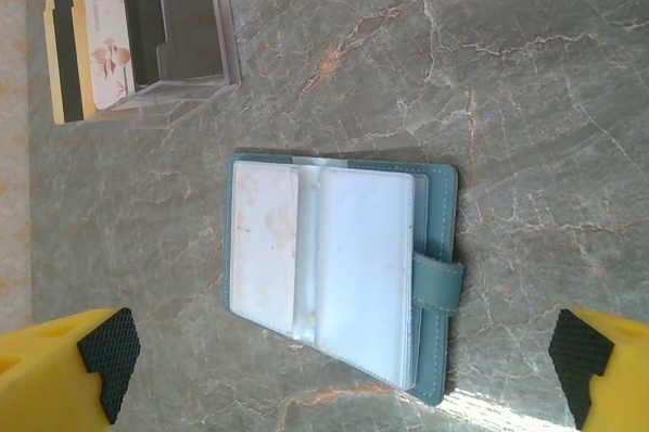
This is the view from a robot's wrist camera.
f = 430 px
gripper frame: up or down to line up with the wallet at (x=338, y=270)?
down
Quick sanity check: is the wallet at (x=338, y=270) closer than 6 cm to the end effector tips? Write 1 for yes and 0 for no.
0
